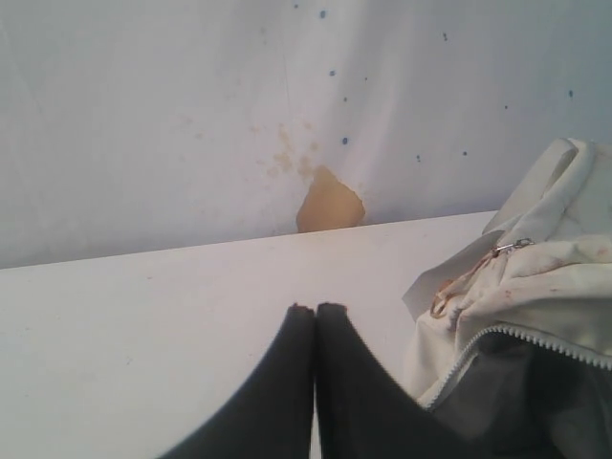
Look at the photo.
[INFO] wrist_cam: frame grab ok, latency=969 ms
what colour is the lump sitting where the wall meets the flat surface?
It's tan-brown.
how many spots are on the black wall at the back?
The wall is whitish, not black.
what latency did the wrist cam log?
969 ms
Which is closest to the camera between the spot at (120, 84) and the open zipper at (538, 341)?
the open zipper at (538, 341)
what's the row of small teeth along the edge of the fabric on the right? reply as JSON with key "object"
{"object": "zipper"}
